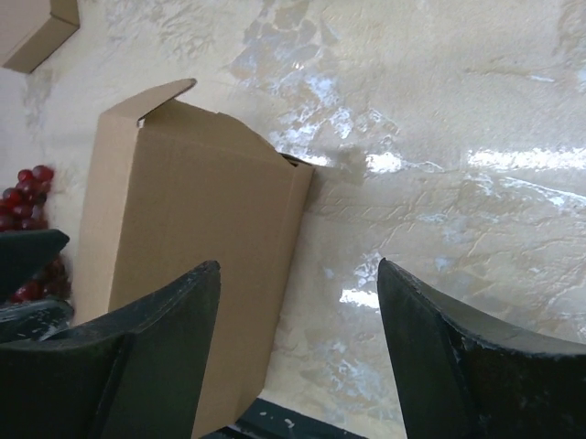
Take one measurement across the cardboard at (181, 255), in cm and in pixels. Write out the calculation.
Physical size ≈ 13.0 cm
Opposite edges: (80, 232), (287, 279)
Size in pixels = √((287 - 80)² + (279 - 232)²) = 212 px
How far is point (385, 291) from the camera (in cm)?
13.5
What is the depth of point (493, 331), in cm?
7.5
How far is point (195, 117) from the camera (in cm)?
17.8
